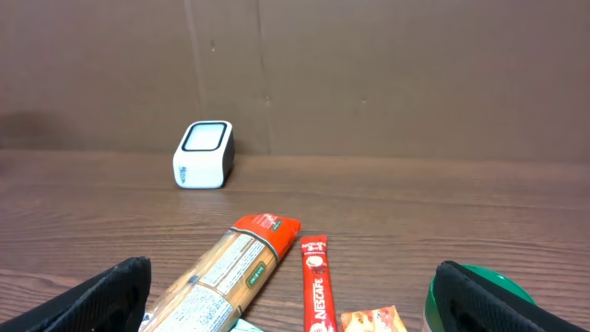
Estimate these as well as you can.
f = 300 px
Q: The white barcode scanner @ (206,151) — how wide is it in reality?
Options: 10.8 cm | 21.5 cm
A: 10.8 cm
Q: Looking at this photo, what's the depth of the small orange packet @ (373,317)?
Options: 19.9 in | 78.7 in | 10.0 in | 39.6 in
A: 10.0 in
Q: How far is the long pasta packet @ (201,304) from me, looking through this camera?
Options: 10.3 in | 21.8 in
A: 10.3 in
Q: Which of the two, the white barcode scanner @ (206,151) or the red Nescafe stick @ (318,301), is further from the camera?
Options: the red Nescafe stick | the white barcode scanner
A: the white barcode scanner
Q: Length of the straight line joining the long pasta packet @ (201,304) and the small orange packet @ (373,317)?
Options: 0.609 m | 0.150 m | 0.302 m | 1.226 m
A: 0.150 m
